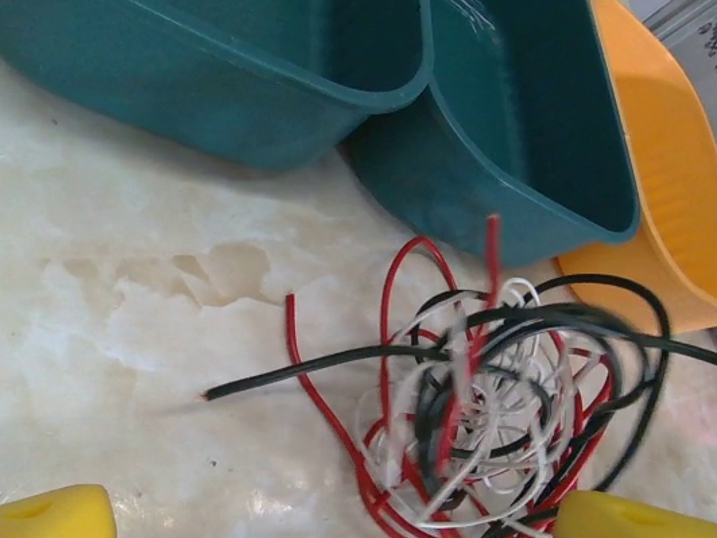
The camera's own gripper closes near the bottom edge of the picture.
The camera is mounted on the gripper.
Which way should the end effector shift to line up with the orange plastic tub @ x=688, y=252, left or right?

right

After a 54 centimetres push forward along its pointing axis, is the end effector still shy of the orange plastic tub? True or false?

false

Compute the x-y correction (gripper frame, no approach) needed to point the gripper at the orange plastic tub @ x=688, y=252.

right 27.4 centimetres; down 5.9 centimetres

